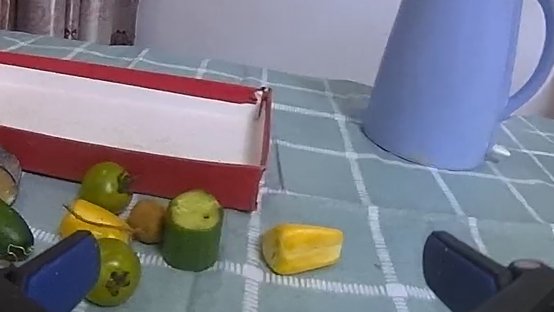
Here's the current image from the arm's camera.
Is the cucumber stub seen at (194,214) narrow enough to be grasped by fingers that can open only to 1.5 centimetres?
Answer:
No
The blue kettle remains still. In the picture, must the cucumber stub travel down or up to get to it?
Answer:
up
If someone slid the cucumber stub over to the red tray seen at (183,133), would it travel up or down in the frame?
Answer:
up
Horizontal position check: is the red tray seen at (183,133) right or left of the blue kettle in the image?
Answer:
left
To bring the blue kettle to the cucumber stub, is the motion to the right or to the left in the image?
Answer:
left
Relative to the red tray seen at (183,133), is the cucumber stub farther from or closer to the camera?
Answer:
closer
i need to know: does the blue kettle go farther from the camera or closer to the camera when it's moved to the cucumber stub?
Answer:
closer
